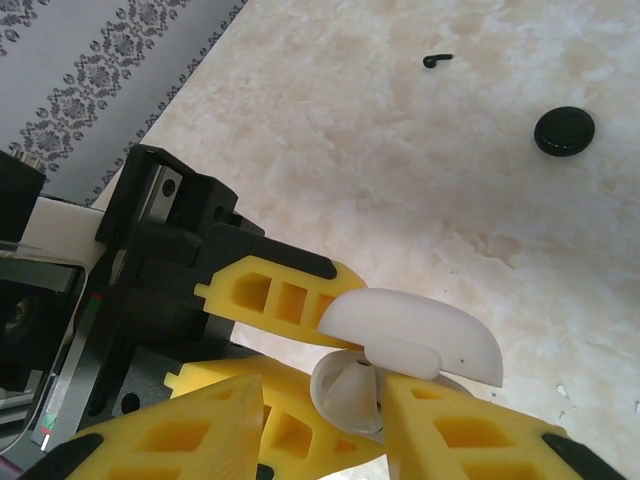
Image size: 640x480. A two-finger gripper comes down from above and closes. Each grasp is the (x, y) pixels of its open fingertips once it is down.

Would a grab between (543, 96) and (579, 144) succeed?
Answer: No

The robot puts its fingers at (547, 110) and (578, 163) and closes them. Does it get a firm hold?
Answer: Yes

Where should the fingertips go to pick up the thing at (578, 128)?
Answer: [[522, 130], [604, 142]]

